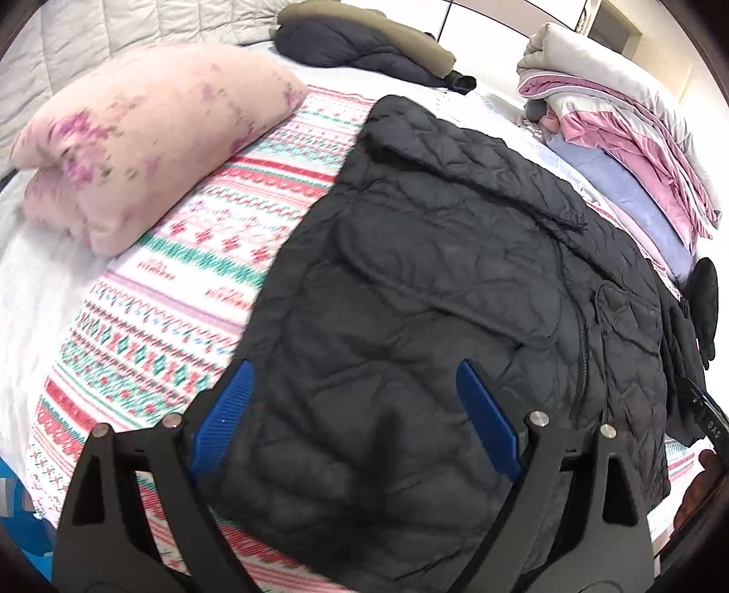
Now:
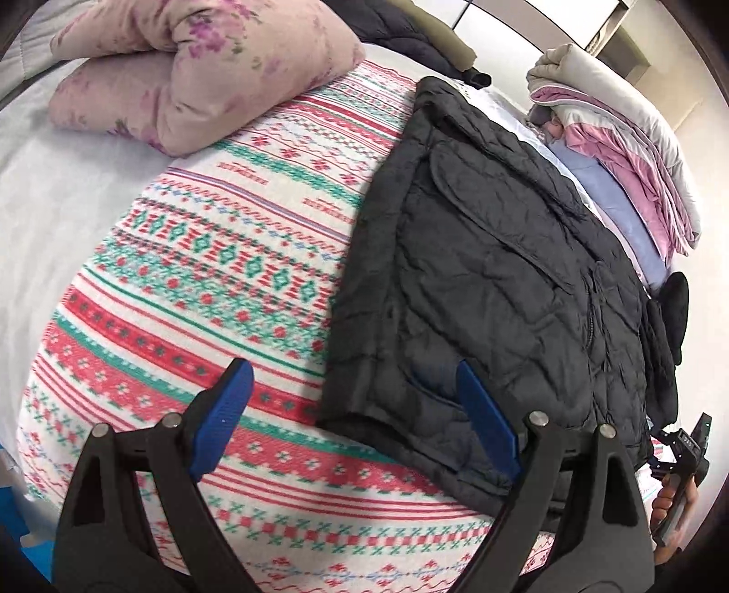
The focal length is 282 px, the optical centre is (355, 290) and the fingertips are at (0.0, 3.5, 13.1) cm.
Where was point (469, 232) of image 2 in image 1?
[382, 303]
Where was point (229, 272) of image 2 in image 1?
[140, 371]
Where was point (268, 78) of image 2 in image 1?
[153, 177]
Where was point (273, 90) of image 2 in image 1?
[169, 183]
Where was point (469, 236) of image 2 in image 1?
[381, 309]
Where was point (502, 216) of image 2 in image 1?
[437, 270]
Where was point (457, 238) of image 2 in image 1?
[356, 317]
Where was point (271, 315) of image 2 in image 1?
[172, 408]
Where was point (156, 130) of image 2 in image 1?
[89, 238]
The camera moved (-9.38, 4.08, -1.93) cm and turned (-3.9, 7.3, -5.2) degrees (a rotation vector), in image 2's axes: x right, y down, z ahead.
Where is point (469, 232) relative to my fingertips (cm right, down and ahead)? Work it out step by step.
Same point in image 1: (382, 303)
Lens distortion: too large to triangulate
Depth: about 19.8 cm
Right of the camera: about 8.7 cm
Down from the camera: about -4.3 cm
From the fingertips = (right, down, depth) - fingertips = (8.7, -4.3, 19.8) - (0.0, 3.5, 13.1) = (8.7, -7.8, 6.7) cm
Between the fingers? no
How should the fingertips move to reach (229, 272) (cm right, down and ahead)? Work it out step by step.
Same point in image 1: (140, 371)
Lens distortion: too large to triangulate
Depth: about 14.4 cm
Right of the camera: about -6.9 cm
Down from the camera: about -1.0 cm
From the fingertips = (right, down, depth) - fingertips = (-6.9, -1.0, 14.4) - (0.0, 3.5, 13.1) = (-6.9, -4.5, 1.3) cm
Between the fingers? no
